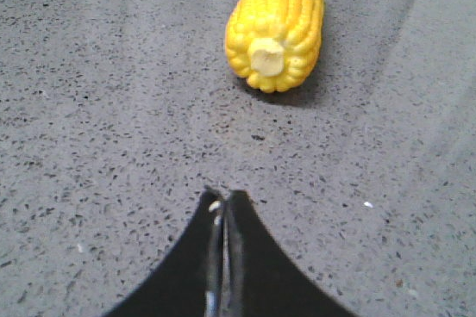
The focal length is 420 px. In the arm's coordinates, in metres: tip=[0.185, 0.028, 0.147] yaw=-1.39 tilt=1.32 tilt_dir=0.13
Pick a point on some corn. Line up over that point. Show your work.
Corn: pixel (279, 18)
Where the gripper would land: (208, 294)
Gap right in the picture: about 0.026 m
Gap up in the picture: about 0.118 m
Picture right, in the arm's axes = (cos(yaw), sin(yaw)) = (cos(-1.39), sin(-1.39)) = (0.180, -0.984)
Picture up, in the arm's axes = (-sin(yaw), cos(yaw)) = (0.984, 0.180)
Move = gap right * picture right + gap up * picture up = 0.026 * (0.180, -0.984) + 0.118 * (0.984, 0.180) = (0.121, -0.004) m
Goal = tip + move = (0.185, 0.028) + (0.121, -0.004) = (0.306, 0.024) m
Length of the move = sqrt(0.121^2 + (-0.004)^2) = 0.121 m
Lined up before the move (within 0.02 m)? 0.121 >= 0.02, so no
